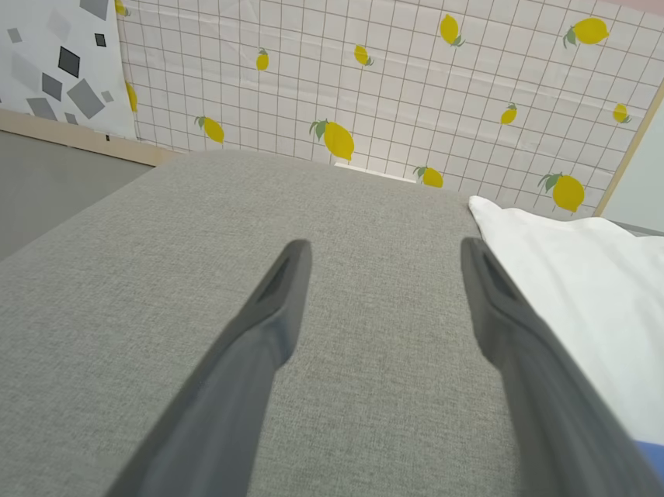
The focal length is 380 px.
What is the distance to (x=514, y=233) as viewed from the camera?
362 millimetres

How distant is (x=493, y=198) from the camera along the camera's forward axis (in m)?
0.918

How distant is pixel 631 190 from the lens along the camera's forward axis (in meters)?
0.978

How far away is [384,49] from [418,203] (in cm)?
56.5

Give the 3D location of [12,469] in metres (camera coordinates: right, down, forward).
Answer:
(-0.144, 0.100, 0.182)

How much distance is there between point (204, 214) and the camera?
351mm

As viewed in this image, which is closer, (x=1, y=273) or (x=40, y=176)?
(x=1, y=273)

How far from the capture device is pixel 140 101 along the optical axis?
3.394 feet

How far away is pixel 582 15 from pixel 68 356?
94.7 centimetres

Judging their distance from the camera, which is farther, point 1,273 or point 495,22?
point 495,22

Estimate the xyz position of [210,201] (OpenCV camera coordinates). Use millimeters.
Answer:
(-114, -45, 368)

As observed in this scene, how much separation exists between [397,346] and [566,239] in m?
0.245

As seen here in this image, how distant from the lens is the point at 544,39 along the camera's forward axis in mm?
712

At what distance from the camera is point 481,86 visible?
2.601ft

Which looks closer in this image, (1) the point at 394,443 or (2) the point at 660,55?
(1) the point at 394,443

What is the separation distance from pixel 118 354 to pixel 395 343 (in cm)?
16.3

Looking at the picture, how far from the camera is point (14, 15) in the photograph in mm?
980

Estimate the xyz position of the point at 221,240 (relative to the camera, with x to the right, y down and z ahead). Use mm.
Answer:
(-89, -7, 318)

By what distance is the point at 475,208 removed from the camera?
39.9cm

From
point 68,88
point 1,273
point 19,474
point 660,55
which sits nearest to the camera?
point 19,474

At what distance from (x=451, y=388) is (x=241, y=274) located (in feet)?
0.537

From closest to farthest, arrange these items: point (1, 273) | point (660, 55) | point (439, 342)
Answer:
point (439, 342)
point (1, 273)
point (660, 55)

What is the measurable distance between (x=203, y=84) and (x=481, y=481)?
1021 millimetres
